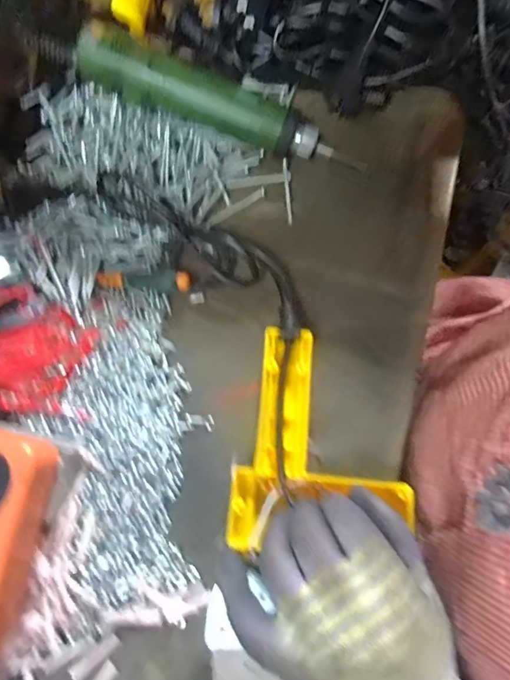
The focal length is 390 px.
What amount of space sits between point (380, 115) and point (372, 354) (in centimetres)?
22.3

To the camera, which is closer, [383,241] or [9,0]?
[383,241]

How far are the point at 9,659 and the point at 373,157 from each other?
0.453 meters

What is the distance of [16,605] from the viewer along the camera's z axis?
242 millimetres

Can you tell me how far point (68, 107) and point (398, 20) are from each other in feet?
0.910

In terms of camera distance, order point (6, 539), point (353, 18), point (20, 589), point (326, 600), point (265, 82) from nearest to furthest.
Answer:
point (326, 600)
point (6, 539)
point (20, 589)
point (353, 18)
point (265, 82)

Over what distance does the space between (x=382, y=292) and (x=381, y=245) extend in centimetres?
4.0

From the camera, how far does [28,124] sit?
342 millimetres

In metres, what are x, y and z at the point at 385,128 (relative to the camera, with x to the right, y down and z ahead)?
(0.117, -0.192, 0.354)

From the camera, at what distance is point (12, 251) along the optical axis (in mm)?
308

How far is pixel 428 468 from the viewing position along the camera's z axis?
0.961ft

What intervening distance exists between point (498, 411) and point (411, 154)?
23.3cm

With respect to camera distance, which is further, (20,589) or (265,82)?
(265,82)

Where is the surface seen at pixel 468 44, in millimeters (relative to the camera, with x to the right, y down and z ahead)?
(174, -242, 320)

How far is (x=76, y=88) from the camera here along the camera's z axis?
1.064 feet

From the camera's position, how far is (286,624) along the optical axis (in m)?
0.191

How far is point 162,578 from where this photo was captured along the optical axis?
25.8 cm

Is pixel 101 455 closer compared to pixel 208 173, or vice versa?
pixel 101 455

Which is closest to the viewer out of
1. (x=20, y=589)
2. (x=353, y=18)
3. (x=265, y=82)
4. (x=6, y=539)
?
(x=6, y=539)

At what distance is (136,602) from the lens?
253 millimetres

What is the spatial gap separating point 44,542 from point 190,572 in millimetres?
96

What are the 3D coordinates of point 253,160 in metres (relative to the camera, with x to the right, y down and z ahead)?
(-0.002, -0.158, 0.342)

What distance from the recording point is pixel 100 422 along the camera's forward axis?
0.280 m
